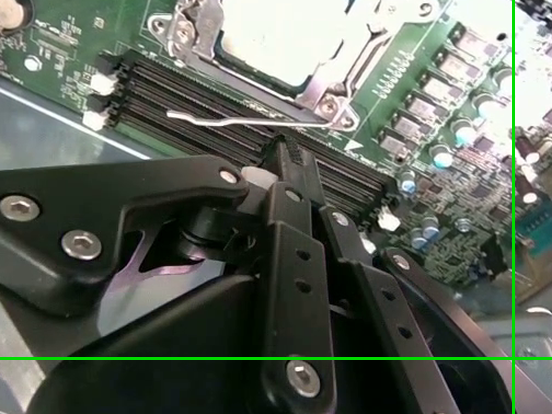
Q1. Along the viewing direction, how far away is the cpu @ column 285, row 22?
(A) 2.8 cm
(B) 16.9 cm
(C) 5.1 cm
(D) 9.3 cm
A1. B

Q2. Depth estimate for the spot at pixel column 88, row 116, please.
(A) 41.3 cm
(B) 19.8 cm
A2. B

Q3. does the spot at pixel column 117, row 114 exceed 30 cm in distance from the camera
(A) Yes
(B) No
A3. B

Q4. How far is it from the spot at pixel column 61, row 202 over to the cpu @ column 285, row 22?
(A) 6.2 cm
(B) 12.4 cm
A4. B

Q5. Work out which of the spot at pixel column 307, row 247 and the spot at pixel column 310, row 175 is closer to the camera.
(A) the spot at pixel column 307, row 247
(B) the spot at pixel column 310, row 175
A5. A

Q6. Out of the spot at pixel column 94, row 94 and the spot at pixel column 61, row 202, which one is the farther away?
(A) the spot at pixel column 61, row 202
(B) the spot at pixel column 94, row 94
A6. B

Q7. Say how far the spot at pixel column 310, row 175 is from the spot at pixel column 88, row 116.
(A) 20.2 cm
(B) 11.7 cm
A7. B

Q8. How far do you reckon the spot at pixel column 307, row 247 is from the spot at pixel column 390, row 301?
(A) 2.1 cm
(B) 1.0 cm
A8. A

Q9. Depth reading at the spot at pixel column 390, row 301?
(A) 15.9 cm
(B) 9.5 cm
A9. B

